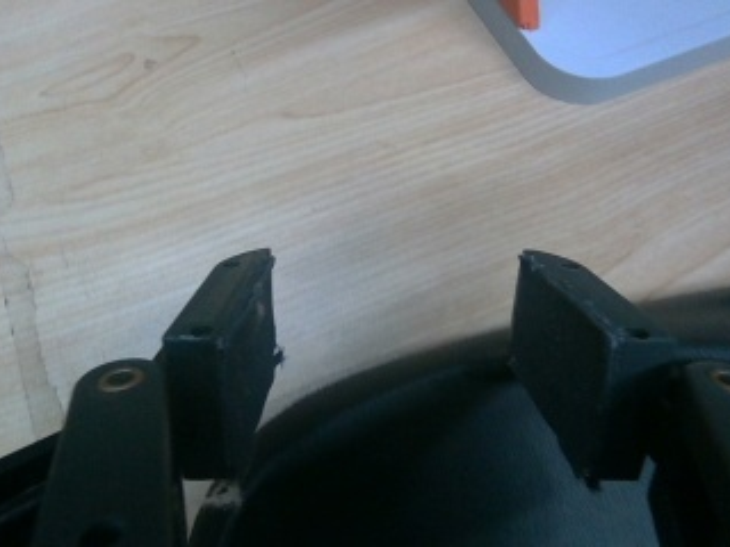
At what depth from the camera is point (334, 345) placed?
5.62 inches

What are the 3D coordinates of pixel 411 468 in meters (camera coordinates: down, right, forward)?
(0.043, 0.010, 0.108)

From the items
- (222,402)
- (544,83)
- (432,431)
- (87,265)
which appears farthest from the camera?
(544,83)

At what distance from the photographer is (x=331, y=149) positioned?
0.169 meters

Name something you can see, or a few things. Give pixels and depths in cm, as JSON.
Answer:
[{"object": "sandal", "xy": [436, 456], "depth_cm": 11.0}, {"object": "stand", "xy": [651, 46], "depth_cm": 17.3}]

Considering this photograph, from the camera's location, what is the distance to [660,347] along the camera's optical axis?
7.2cm

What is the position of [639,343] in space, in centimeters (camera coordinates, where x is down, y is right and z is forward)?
(1.0, 3.9, 7.2)

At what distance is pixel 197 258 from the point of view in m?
0.153

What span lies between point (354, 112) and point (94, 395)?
0.136 m

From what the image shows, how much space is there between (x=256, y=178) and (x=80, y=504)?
0.128m

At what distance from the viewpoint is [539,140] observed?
0.170 m

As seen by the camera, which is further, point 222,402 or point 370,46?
point 370,46

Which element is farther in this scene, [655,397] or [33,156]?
[33,156]

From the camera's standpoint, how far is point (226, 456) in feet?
0.247

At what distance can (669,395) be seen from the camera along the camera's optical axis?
0.238ft

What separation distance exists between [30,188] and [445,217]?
139 mm

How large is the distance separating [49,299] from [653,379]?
0.518 ft

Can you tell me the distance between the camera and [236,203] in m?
0.161
